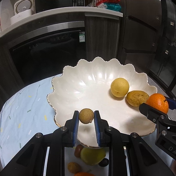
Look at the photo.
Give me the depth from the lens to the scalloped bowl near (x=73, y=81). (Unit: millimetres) 258 mm
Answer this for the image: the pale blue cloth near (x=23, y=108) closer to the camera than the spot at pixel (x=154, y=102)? no
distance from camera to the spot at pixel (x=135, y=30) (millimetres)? 544 mm
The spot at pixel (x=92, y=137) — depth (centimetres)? 14 cm
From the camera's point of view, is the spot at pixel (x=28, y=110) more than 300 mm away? no
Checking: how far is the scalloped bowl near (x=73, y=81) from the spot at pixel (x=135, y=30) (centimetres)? 76 cm
